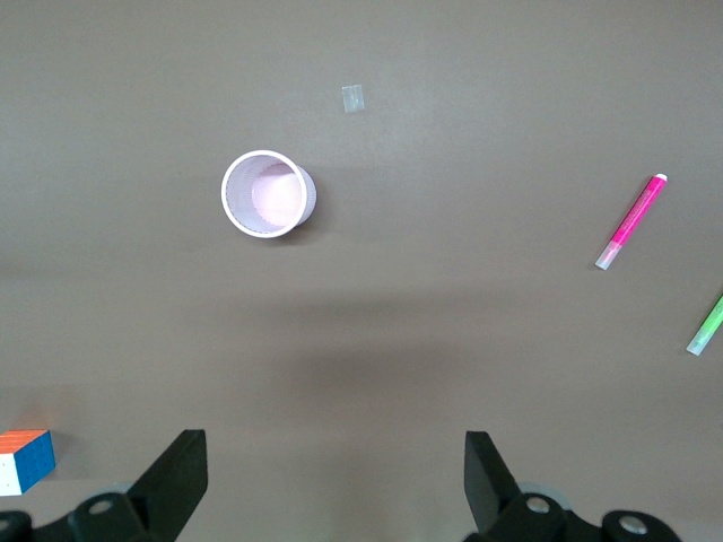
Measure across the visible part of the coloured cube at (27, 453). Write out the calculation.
Physical span ≈ 7.9 cm
Opposite edges: (27, 429), (27, 490)
Span in pixels = 490 - 429 = 61 px
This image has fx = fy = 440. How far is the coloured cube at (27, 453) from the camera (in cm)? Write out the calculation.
Depth = focal length · physical span / span in pixels = 440 · 7.9 / 61 = 57.0 cm
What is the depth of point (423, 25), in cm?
49.6
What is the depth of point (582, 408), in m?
0.586
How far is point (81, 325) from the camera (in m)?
0.585
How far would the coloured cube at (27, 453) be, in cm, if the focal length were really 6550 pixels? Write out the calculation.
Depth = focal length · physical span / span in pixels = 6550 · 7.9 / 61 = 848.3 cm
